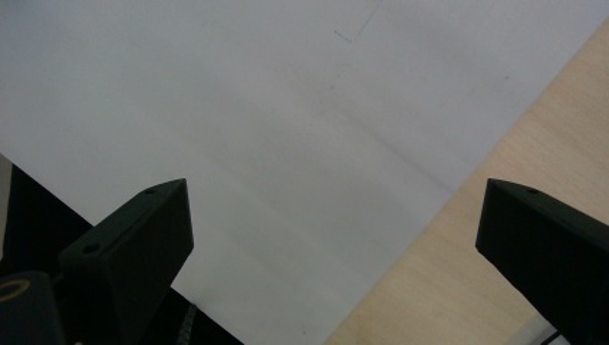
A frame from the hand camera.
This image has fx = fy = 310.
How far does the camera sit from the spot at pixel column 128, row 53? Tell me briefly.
Approximately 322 millimetres.
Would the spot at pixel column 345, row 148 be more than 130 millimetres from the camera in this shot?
yes
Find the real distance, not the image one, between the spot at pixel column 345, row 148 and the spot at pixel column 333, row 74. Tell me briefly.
I'd say 72 millimetres.
